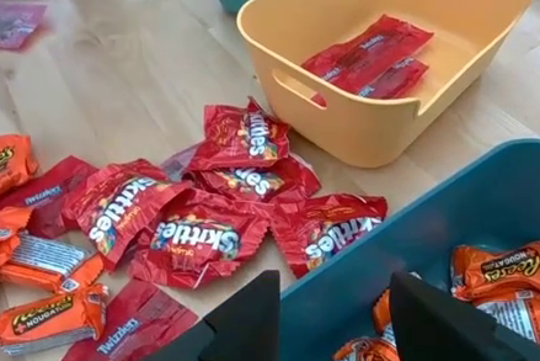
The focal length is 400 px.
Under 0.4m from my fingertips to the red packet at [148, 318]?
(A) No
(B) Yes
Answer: (B)
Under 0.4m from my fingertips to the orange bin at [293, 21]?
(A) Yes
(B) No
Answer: (A)
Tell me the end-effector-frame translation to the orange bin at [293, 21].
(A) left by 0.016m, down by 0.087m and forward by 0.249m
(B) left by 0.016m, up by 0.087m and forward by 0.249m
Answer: (B)
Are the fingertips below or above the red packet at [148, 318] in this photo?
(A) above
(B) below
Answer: (A)
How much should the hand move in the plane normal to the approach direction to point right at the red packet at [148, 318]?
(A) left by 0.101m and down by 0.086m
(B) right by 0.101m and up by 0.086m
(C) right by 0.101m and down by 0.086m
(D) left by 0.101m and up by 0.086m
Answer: (A)
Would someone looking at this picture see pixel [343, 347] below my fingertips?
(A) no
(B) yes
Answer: (B)
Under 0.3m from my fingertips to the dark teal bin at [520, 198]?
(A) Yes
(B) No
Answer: (A)
